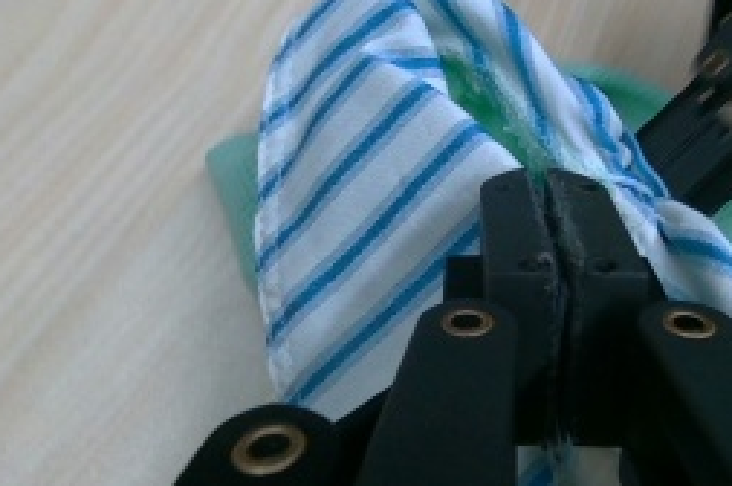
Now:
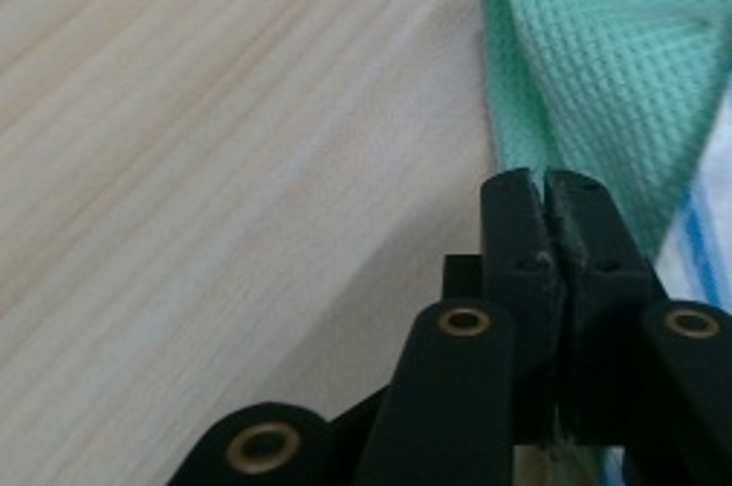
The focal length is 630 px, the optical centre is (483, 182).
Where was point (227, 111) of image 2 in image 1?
out of view
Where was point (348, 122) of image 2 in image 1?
[37, 345]
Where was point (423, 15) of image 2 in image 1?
[108, 246]
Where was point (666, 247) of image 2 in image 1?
hidden
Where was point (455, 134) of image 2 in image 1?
[128, 342]
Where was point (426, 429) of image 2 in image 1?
on the gripper
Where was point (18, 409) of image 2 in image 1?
out of view
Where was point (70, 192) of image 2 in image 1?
out of view
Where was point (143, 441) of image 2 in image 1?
out of view
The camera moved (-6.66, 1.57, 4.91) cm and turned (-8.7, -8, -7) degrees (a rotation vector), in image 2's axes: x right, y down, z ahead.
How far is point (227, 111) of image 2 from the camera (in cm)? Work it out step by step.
Same point in image 1: out of view, so can't triangulate
Depth ≈ 13.0 cm
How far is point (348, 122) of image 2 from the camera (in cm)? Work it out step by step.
Same point in image 1: (37, 345)
Lens distortion: small
With the camera's turn undone = (37, 345) rotated by (8.7, 8, 7) degrees = (156, 193)
Disparity in x = 156 - 348 = -192 px
Pixels from centre = 156 - 483 = -327 px
Depth = (focal length × move right - pixels from centre × move ahead) / disparity = (630 × (-6.66) - (-327) × 4.91) / (-192) = (-4195.8 - (-1605.57)) / (-192) = -2590.23 / (-192) = 13.5 cm
